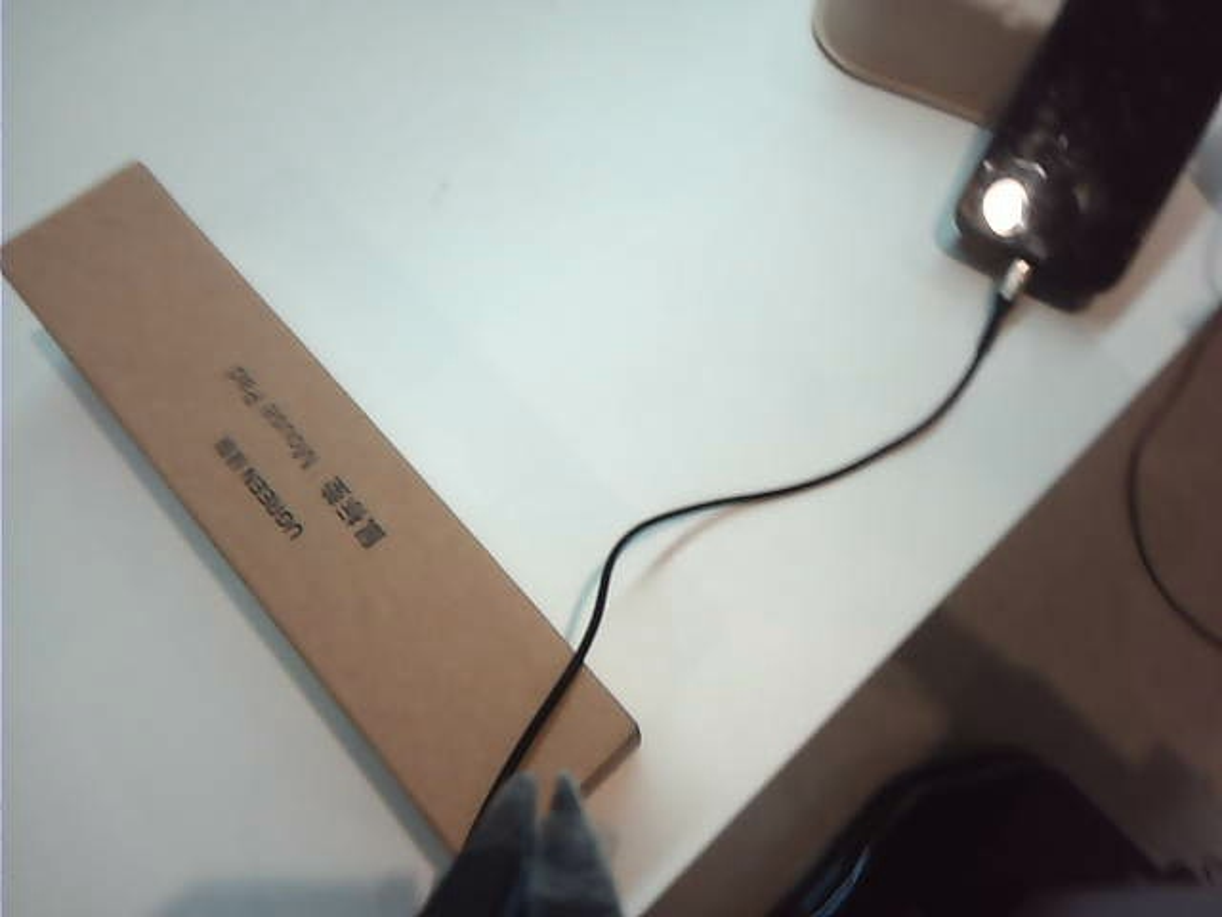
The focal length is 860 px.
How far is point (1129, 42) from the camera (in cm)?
40.2
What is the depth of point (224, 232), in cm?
41.3
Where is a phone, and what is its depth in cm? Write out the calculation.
Pixel: (1100, 125)
Edge pixels: (1018, 87), (1178, 177)
Size in pixels = sqrt((1178 - 1018)^2 + (177 - 87)^2) = 184 px
Real size: about 8.3 cm
Depth = focal length * real size / size in pixels = 860 * 8.3 / 184 = 38.8 cm
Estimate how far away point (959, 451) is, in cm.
38.9
